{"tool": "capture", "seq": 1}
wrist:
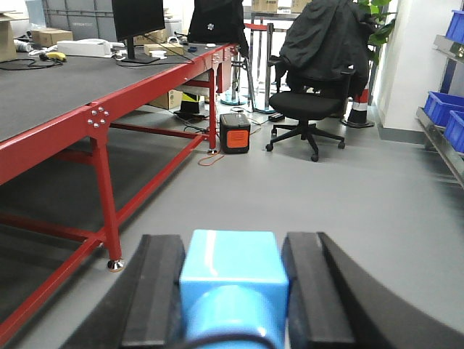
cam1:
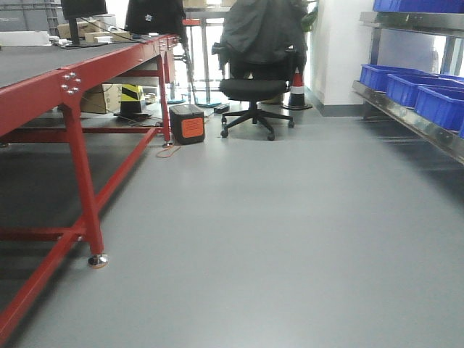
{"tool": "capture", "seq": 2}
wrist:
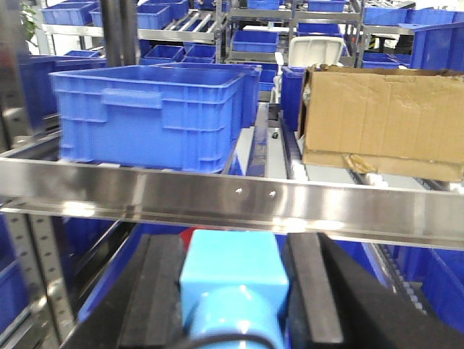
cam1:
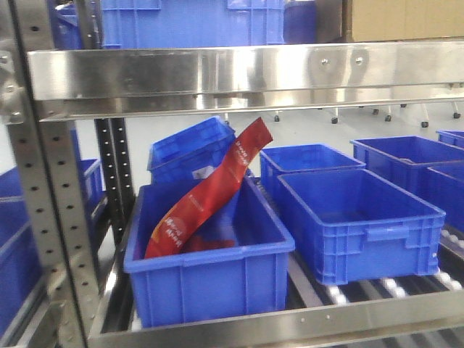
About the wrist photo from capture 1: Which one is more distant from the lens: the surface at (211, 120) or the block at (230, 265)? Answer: The surface at (211, 120)
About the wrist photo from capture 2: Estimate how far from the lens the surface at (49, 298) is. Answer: 0.91 m
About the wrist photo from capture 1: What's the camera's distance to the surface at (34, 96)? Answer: 1.40 m
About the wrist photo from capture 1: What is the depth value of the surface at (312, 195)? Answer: 2.29 m
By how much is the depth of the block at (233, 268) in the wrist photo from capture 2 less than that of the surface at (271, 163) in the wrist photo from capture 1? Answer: 2.59 m
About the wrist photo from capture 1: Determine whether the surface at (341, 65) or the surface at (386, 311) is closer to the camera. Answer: The surface at (386, 311)
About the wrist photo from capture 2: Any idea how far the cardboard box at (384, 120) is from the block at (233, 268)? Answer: 0.66 m
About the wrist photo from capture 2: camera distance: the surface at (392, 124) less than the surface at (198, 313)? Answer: No
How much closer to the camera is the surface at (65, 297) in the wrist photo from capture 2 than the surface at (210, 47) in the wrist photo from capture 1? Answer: 1.75 m
